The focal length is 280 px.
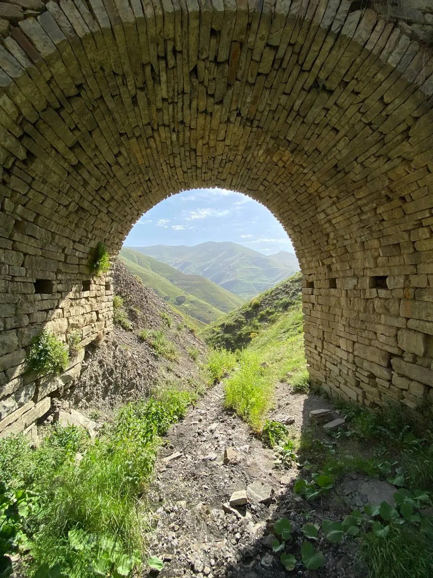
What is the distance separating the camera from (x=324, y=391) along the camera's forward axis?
639 cm

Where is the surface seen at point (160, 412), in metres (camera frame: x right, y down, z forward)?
(-1.16, 2.56, 5.71)

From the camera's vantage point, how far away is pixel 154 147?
175 inches

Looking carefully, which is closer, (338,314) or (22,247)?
(22,247)

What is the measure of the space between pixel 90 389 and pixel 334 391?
5109mm

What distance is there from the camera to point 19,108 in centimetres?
262

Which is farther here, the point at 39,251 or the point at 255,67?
the point at 39,251

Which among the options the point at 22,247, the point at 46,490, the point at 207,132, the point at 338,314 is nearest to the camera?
the point at 46,490

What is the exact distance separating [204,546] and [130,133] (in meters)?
5.16

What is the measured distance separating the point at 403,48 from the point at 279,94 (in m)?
1.26

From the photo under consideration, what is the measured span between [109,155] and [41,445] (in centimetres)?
433

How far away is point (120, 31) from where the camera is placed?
2.45 metres

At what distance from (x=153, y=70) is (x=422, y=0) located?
262 cm

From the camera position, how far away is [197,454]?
4.62 m

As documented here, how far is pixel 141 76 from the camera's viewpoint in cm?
301

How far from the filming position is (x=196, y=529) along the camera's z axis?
3.16m

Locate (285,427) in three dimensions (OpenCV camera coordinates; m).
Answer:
(1.25, 2.51, 4.98)

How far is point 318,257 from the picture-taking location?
6238 millimetres

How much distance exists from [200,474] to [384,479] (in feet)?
7.97

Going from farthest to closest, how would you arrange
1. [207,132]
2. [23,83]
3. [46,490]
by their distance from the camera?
1. [207,132]
2. [46,490]
3. [23,83]

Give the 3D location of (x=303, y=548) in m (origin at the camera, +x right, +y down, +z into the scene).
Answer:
(0.82, 2.44, 2.60)

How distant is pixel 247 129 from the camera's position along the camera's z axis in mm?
4074

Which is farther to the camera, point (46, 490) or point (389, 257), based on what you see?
point (389, 257)
